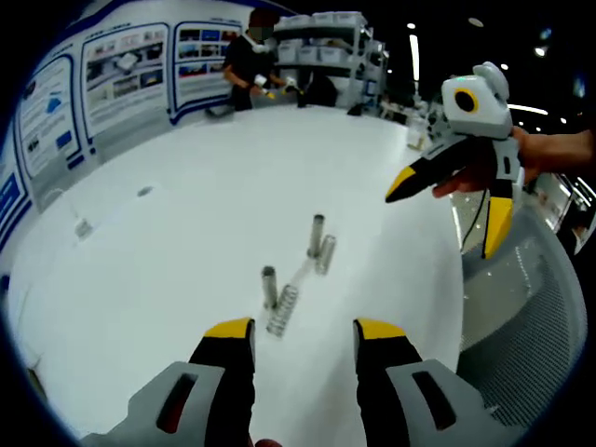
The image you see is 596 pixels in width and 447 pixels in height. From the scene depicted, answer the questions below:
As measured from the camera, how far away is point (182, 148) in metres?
0.530

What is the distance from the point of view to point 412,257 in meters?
0.245

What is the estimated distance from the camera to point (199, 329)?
15.5 cm

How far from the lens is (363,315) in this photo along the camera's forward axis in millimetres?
182

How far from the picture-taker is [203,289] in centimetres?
18.9

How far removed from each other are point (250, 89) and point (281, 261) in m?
1.392

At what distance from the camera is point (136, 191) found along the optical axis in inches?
12.95

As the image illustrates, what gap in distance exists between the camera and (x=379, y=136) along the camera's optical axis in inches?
30.83

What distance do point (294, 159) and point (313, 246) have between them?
300 millimetres

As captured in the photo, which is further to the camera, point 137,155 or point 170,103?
point 170,103

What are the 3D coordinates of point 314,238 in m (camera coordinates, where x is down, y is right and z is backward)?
(0.012, 0.015, -0.218)

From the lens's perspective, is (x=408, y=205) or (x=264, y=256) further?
(x=408, y=205)

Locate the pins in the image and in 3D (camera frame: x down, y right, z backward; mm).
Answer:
[270,284], at (45, -24, -151)

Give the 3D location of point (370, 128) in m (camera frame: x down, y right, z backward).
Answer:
(-0.513, 0.358, -0.889)

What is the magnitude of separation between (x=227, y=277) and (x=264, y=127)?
0.699 metres

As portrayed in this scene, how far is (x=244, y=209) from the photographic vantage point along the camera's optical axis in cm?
29.8

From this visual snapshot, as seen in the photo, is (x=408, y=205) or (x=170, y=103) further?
(x=170, y=103)

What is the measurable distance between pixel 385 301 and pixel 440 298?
0.278 ft
